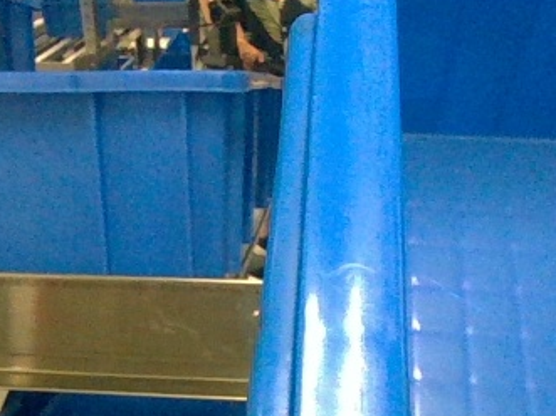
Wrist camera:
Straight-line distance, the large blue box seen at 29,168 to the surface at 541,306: 39.5 centimeters.
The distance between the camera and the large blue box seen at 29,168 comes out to 52.5 centimeters.
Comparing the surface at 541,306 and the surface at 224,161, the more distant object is the surface at 224,161.
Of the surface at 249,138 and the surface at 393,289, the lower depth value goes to the surface at 393,289.
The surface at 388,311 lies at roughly 9.8 centimeters from the camera.
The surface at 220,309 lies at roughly 51.5 centimeters from the camera.
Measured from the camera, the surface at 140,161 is 51.8 centimeters away.
